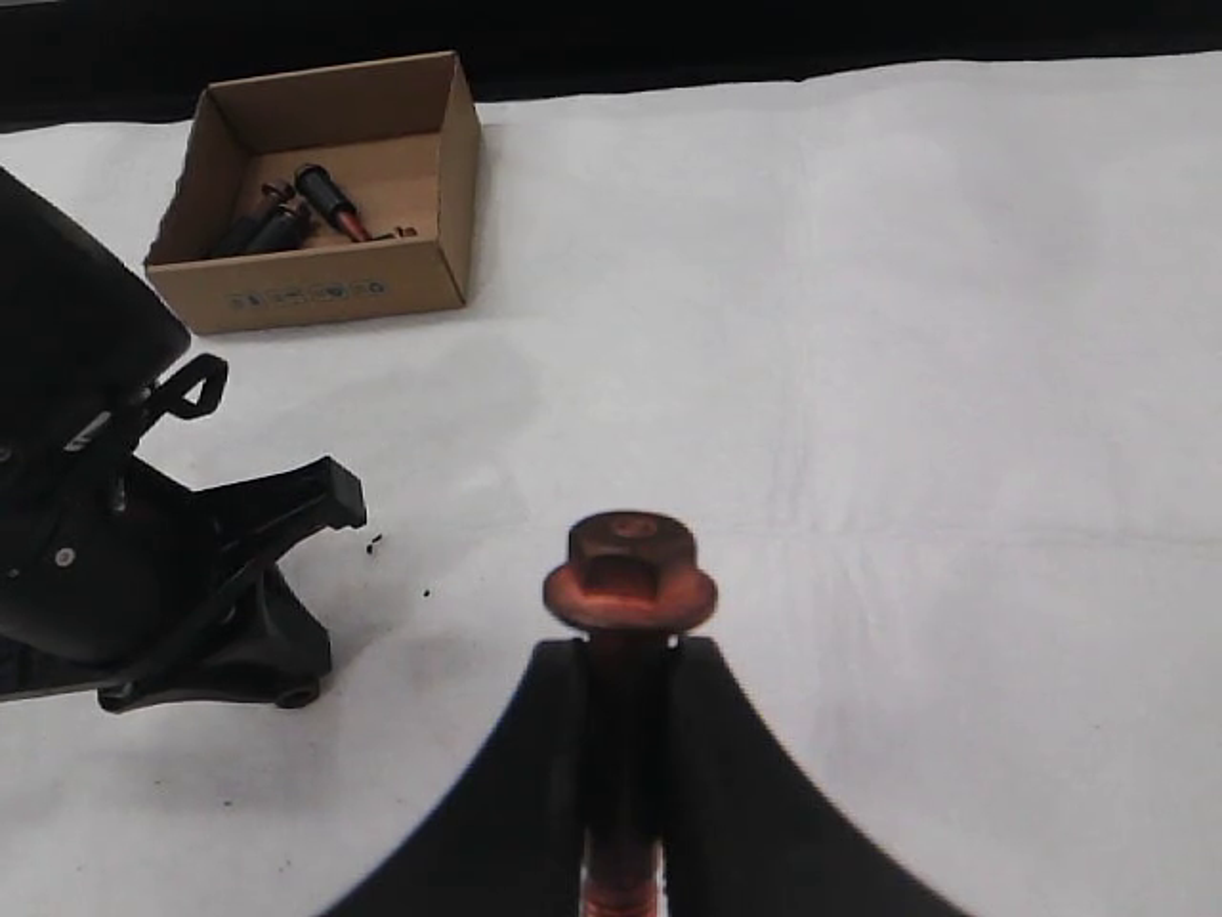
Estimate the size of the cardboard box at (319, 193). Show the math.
Actual span ~ 15.6 cm
Edges: (166, 211), (473, 177)
Span in pixels = sqrt((473 - 166)**2 + (211 - 177)**2) = 309 px
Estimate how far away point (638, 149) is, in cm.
53.2
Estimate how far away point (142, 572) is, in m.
0.263
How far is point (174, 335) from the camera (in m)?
0.237
